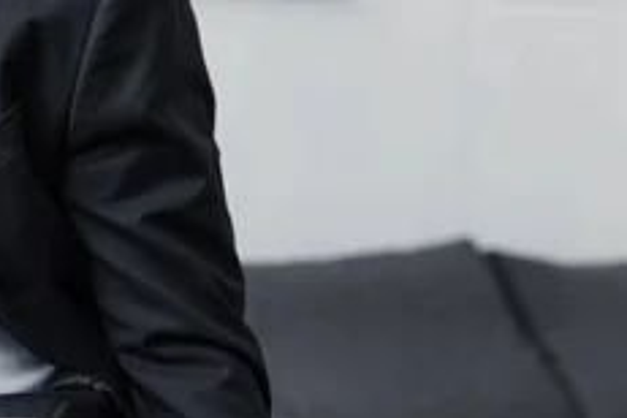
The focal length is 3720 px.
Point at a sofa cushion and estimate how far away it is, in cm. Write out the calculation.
Position in the image: (403, 367)
Endpoints: (251, 324), (574, 413)
Span in pixels = √((574 − 251)² + (413 − 324)²) = 335 px
Physical span ≈ 44.4 cm
Distance from the camera = focal length × physical span ÷ span in pixels = 3720 × 44.4 ÷ 335 = 493.0 cm
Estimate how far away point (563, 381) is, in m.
5.106
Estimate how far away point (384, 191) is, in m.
5.348
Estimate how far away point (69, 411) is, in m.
2.540
